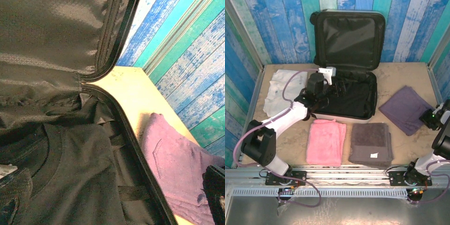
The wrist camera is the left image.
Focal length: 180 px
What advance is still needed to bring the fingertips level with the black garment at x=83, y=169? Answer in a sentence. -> Along where the gripper points, the separation between its tips and the black garment at x=83, y=169 is 0.144 meters.
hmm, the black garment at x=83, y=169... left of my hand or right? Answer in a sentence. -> With the gripper as reference, the black garment at x=83, y=169 sits to the left.
